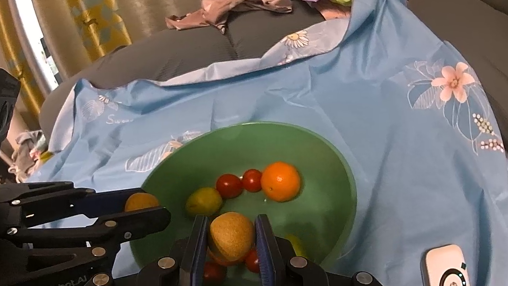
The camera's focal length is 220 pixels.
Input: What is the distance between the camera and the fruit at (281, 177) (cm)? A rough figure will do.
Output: Approx. 23 cm
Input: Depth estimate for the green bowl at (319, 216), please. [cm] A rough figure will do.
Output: Approx. 21 cm
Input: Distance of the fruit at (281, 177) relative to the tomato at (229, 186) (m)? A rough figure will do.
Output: Approx. 0.07 m
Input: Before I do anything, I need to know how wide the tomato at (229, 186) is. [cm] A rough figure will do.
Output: Approx. 3 cm
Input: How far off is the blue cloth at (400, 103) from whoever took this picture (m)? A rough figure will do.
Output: Approx. 0.34 m
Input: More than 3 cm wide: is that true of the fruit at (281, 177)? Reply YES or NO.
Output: YES
